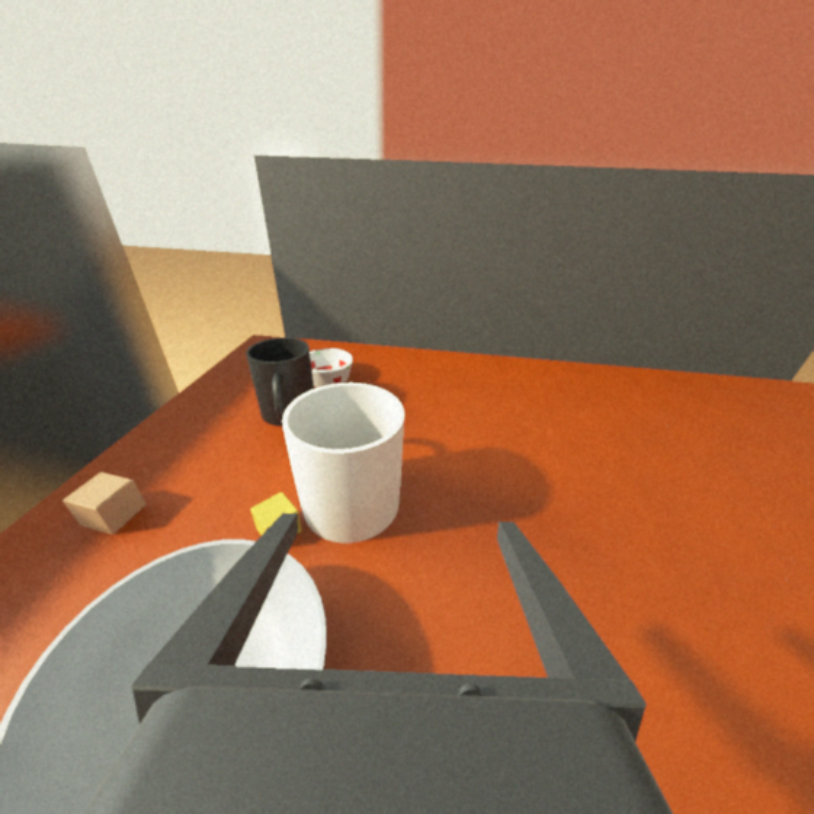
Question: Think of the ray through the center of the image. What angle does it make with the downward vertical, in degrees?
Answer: Around 56 degrees

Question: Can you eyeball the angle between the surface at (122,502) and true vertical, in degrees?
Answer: Around 0 degrees

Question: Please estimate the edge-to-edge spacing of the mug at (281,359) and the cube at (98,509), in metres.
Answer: Around 0.144 meters

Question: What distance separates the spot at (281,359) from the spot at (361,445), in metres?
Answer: Around 0.192 meters

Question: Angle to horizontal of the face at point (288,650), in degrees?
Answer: Around 35 degrees

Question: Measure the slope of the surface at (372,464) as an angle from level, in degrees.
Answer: Around 90 degrees

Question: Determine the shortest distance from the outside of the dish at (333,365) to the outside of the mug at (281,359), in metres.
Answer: Around 0.021 meters

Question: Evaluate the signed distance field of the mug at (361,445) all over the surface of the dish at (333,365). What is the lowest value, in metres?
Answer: Around 0.137 meters

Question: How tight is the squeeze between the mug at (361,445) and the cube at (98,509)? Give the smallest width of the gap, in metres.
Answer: Around 0.151 meters

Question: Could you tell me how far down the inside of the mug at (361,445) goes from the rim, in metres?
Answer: Around 0.106 meters

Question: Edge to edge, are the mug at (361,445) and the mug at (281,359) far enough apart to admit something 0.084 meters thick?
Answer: No

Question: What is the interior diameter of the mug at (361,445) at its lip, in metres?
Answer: Around 0.093 meters

